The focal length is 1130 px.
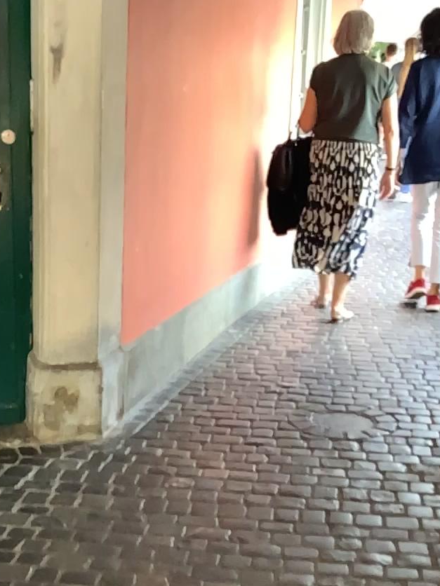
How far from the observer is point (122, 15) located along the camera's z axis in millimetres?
4058

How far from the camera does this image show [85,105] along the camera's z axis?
4.07m

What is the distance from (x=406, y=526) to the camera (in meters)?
3.53

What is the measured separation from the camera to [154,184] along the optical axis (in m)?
4.50

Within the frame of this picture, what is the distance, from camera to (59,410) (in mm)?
4140

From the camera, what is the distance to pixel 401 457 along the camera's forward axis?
410cm

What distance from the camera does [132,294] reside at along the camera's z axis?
4.43 m
